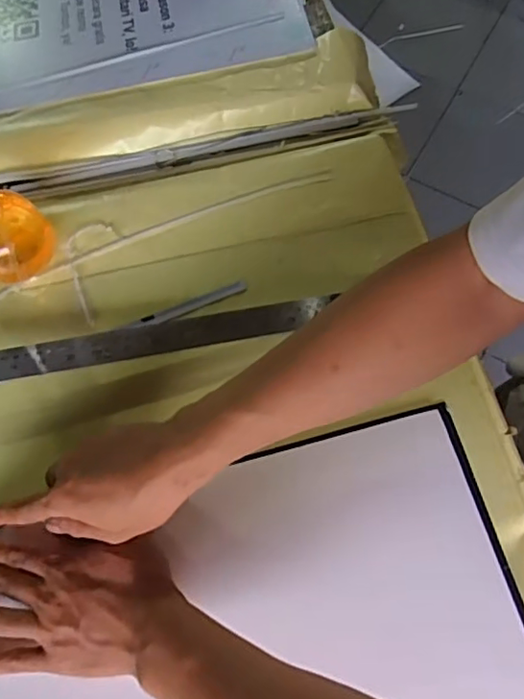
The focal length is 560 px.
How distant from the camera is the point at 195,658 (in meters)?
0.376

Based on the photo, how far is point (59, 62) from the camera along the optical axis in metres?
0.637

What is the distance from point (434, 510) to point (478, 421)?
8.6 centimetres

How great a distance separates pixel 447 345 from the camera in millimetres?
374

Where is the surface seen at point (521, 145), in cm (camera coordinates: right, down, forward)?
(79.2, -62.8, 162.5)

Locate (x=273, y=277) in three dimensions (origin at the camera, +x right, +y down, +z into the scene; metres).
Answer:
(0.012, -0.074, 0.544)

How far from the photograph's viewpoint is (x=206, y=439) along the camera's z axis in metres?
0.396

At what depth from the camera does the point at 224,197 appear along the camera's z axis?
576 millimetres

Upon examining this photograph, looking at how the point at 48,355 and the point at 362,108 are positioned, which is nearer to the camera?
the point at 48,355

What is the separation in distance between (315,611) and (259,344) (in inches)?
8.38

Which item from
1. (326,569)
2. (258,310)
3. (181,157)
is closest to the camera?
(326,569)

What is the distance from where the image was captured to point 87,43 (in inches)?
25.57

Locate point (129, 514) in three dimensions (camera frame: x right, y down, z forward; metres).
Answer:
(-0.092, 0.109, 0.409)

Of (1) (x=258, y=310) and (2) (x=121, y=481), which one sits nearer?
(2) (x=121, y=481)

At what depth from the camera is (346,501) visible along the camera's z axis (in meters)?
0.487

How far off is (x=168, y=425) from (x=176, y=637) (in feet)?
0.431

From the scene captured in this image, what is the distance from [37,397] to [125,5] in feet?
1.665

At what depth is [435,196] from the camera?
1603 millimetres

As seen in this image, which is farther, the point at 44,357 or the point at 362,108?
the point at 362,108

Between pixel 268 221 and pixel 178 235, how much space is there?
9.4 centimetres

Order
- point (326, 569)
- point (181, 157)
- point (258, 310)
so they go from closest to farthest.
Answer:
point (326, 569), point (258, 310), point (181, 157)

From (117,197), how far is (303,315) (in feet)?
0.820

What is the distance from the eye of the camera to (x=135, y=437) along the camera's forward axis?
42.1 cm
